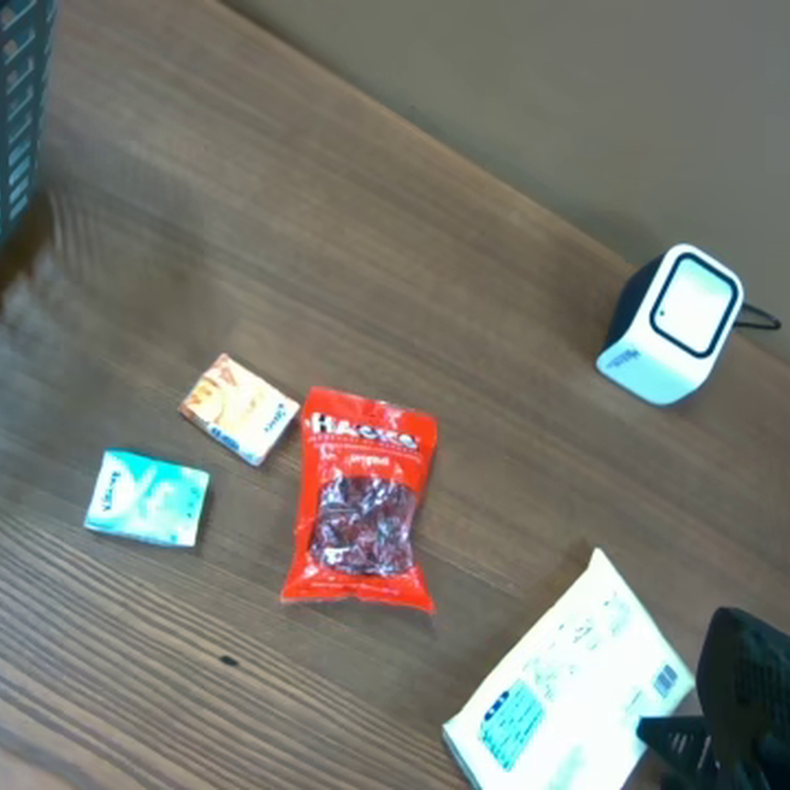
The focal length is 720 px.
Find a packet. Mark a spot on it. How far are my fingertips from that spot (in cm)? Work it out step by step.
Where the fingertips would meet: pixel (338, 648), depth ≈ 9.5 cm
Packet: pixel (367, 437), depth ≈ 55.1 cm
Forward = object depth - fingertip depth = 55.1 - 9.5 = 45.6 cm
Right of the fingertips ≈ 1.8 cm
Down from the fingertips ≈ -0.2 cm
Total distance = √(forward² + right² + down²) = √(45.6² + 1.8² + (-0.2)²) = 45.6 cm
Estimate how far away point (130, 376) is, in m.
0.53
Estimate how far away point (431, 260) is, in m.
0.66
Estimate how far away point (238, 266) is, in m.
0.59
